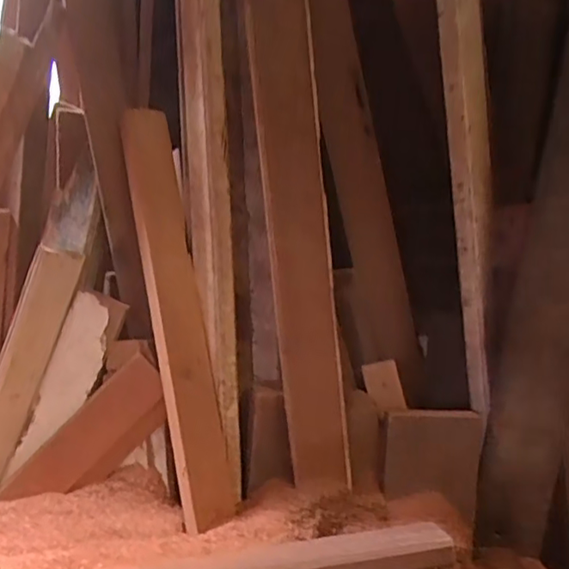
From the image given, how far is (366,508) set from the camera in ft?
3.99

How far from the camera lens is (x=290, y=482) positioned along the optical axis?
4.022 ft

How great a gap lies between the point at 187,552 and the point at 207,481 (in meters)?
0.14

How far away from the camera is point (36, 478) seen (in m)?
1.17

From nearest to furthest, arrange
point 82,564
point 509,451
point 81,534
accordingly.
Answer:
point 82,564, point 81,534, point 509,451

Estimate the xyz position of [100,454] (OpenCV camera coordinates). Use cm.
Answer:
(-36.5, 33.6, 118.4)

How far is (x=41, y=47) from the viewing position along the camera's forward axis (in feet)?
3.91

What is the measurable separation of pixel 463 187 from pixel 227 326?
0.57 m

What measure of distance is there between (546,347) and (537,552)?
1.520 feet

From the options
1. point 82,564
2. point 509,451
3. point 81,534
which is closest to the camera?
point 82,564

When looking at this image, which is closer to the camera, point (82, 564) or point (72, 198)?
point (82, 564)

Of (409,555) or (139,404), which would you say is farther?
(139,404)

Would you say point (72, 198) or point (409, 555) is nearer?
point (409, 555)

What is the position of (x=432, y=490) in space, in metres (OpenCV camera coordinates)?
(0.312, 0.434, 1.258)

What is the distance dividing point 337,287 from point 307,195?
1.147 ft

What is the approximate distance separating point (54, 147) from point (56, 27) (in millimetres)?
253

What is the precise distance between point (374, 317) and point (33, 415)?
32.55 inches

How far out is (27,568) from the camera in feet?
3.31

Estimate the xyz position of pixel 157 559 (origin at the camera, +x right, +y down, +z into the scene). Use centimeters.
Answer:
(-21.7, 47.2, 102.4)

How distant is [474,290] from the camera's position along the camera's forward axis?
4.260 ft

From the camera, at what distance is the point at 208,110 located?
1.11m

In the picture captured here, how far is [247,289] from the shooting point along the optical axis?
121.3 cm

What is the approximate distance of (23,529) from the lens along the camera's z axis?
1154mm
